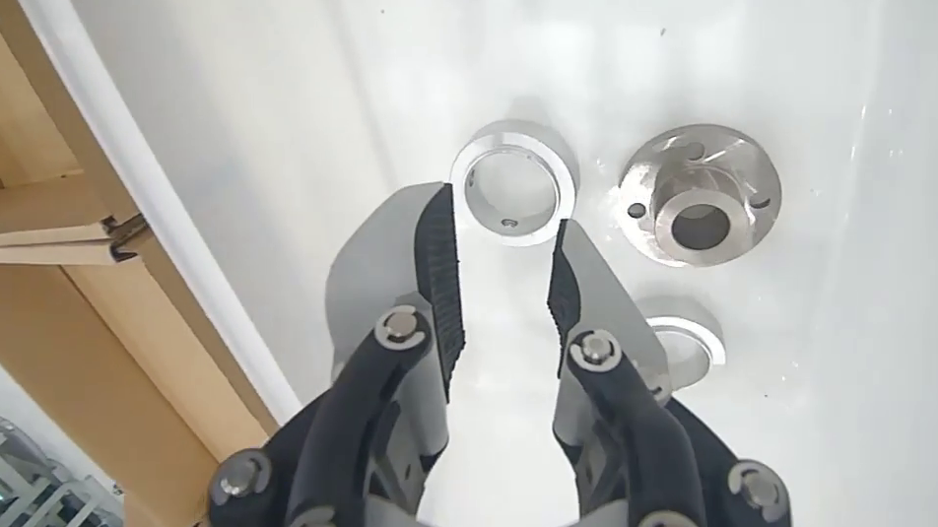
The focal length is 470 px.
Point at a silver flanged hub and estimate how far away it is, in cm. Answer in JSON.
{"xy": [701, 193], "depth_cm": 15.0}
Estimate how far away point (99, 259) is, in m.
0.176
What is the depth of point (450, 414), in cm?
29.0
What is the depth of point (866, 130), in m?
0.150
